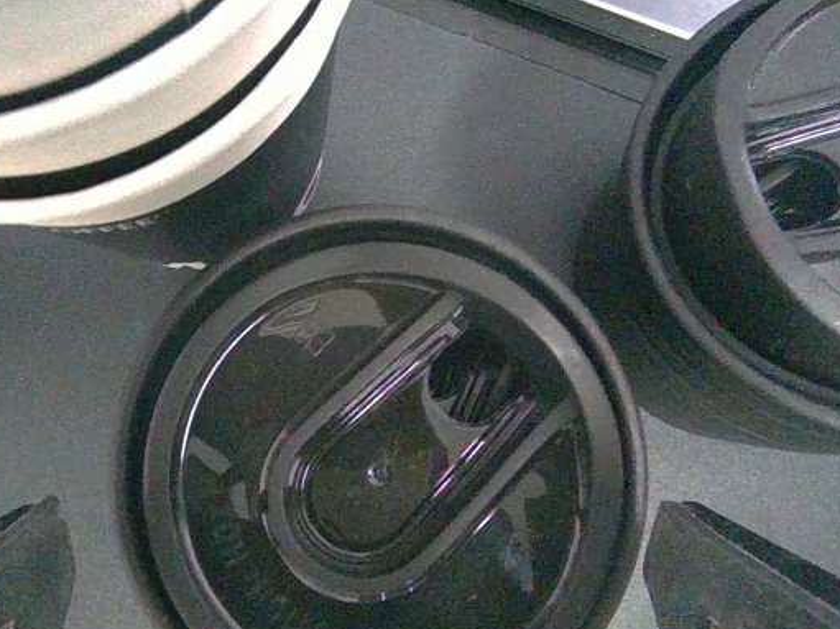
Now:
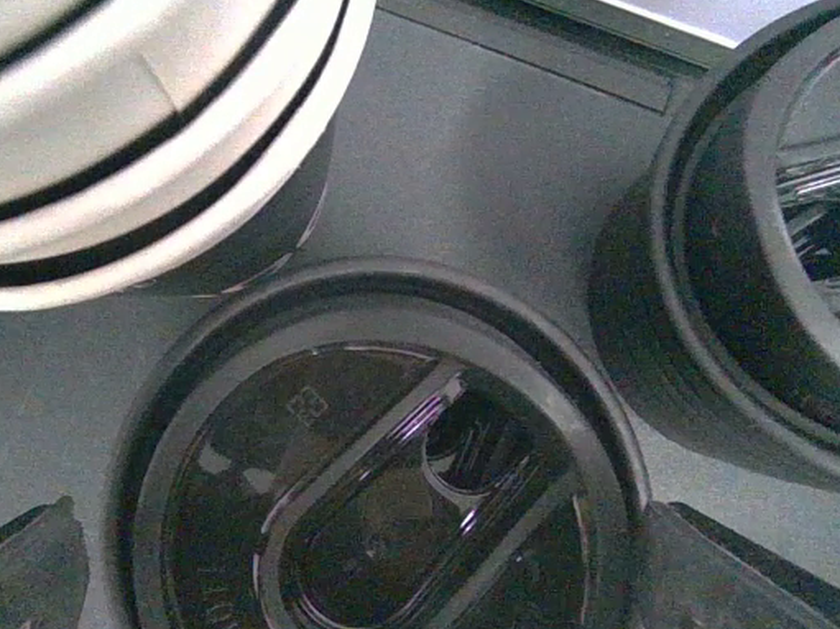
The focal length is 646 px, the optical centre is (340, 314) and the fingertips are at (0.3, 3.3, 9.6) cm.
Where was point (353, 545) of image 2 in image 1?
[357, 473]
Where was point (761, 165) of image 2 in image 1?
[732, 119]
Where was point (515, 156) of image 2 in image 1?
[503, 140]
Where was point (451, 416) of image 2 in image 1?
[452, 358]
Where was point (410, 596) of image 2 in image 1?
[411, 522]
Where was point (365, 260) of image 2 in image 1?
[360, 206]
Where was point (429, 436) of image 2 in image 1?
[431, 374]
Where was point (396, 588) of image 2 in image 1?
[398, 515]
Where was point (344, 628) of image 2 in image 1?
[347, 553]
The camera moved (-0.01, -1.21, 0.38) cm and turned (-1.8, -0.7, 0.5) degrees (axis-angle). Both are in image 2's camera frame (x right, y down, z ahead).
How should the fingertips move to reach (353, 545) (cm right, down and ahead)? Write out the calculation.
Match in image 1: (357, 473)
Lens distortion: small
With the camera's turn undone = (357, 473) rotated by (1.8, 0.7, -0.5) degrees = (366, 452)
Disparity in y = 452 - 545 = -93 px
Pixels from centre = 452 - 314 = 138 px
Depth = (focal length * move down - pixels from centre * move ahead) / disparity = (646 * (-1.21) - 138 * 0.38) / (-93) = (-781.66 - 52.44) / (-93) = -834.1 / (-93) = 9.0 cm
Right of the camera = (x - centre x) * depth / focal length = (353 - 340) * 9.0 / 646 = 0.2 cm
Down from the camera = (y - centre y) * depth / focal length = (545 - 314) * 9.0 / 646 = 3.2 cm
From the fingertips = (right, down, depth) - fingertips = (0.2, 3.2, 9.0) - (0.3, 3.3, 9.6) = (-0.1, -0.1, -0.6) cm
Between the fingers? yes
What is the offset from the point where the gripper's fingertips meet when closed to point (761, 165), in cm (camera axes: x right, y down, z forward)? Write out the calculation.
Match in image 1: (732, 119)
Lens distortion: small
With the camera's turn undone = (732, 119) rotated by (1.8, 0.7, -0.5) degrees = (745, 92)
Disparity in y = 92 - 165 = -73 px
Pixels from centre = 92 - 314 = -222 px
Depth = (focal length * move down - pixels from centre * move ahead) / disparity = (646 * (-1.21) - (-222) * 0.38) / (-73) = (-781.66 - (-84.36)) / (-73) = -697.3 / (-73) = 9.6 cm
Right of the camera = (x - centre x) * depth / focal length = (761 - 340) * 9.6 / 646 = 6.3 cm
Down from the camera = (y - centre y) * depth / focal length = (165 - 314) * 9.6 / 646 = -2.2 cm
From the fingertips = (right, down, depth) - fingertips = (6.3, -2.2, 9.6) - (0.3, 3.3, 9.6) = (6.0, -5.5, 0.0) cm
Between the fingers? no
